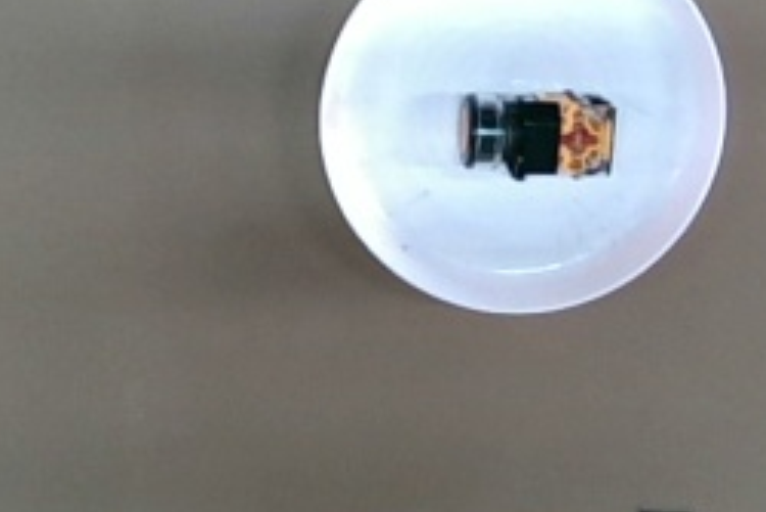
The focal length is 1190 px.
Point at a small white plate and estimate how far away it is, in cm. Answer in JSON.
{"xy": [528, 4], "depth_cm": 54.7}
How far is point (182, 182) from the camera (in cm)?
56.1
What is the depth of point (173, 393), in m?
0.582
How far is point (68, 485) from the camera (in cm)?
59.0
